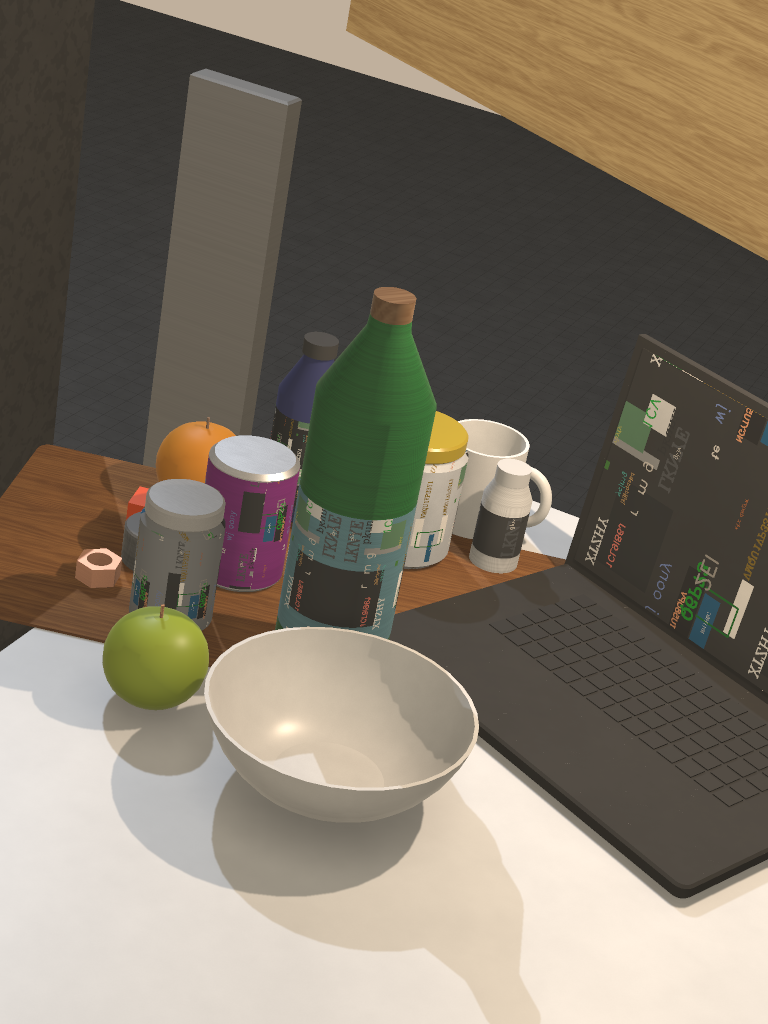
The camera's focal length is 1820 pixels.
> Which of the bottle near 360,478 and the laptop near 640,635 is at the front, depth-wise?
The bottle
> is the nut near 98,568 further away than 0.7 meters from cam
Yes
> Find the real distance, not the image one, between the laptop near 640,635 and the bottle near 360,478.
0.34 meters
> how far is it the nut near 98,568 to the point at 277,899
0.38 meters
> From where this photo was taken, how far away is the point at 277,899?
1.17 meters
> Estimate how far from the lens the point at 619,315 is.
4.67 meters
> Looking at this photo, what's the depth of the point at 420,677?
1.33 meters
